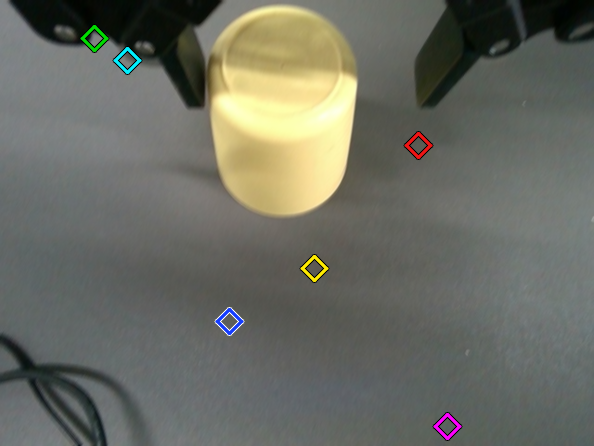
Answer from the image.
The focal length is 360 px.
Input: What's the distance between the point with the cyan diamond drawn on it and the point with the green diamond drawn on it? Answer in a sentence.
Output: A straight line from the point with the cyan diamond drawn on it to the point with the green diamond drawn on it would be 28 mm long.
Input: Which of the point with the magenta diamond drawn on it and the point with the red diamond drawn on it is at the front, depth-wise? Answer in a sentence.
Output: Between the point with the red diamond drawn on it and the point with the magenta diamond drawn on it, the nearer to the camera turns out to be the point with the magenta diamond drawn on it.
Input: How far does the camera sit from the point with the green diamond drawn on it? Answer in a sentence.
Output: The range from the camera to the point with the green diamond drawn on it is 228 mm.
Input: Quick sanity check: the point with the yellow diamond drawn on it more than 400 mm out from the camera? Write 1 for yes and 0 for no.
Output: 0
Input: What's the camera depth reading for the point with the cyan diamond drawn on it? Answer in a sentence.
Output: The point with the cyan diamond drawn on it is at a depth of 226 mm.
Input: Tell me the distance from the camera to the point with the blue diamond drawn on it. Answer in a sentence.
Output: From where the picture was taken, the point with the blue diamond drawn on it is about 197 mm away.
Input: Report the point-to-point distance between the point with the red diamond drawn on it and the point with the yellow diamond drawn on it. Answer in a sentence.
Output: distance from the point with the red diamond drawn on it to the point with the yellow diamond drawn on it is roughly 98 mm
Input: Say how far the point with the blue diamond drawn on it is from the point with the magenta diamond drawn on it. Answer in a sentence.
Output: The point with the blue diamond drawn on it and the point with the magenta diamond drawn on it are 129 mm apart.
